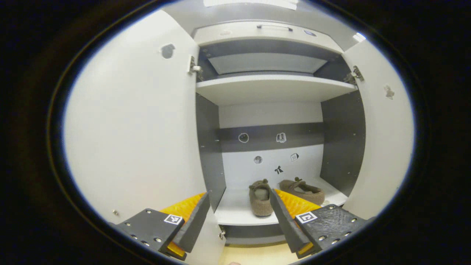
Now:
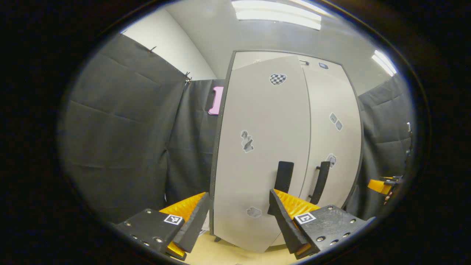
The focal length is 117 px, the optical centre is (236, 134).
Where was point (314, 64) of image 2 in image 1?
[299, 31]
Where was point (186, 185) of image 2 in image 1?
hidden
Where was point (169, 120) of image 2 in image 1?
hidden
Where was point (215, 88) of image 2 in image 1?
hidden
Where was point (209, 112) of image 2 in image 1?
hidden
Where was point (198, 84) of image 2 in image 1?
hidden
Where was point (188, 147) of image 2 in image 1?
hidden
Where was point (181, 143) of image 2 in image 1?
hidden
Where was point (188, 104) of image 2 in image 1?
hidden
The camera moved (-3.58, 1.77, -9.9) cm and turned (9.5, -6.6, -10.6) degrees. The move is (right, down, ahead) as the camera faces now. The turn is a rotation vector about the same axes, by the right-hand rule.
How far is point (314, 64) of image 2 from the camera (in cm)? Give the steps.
Match in image 1: (299, 31)
Lens distortion: too large to triangulate
Depth by eye ≈ 30.6 cm
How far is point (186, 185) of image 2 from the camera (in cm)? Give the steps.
Match in image 1: hidden, so can't triangulate
Depth by eye ≈ 88.0 cm
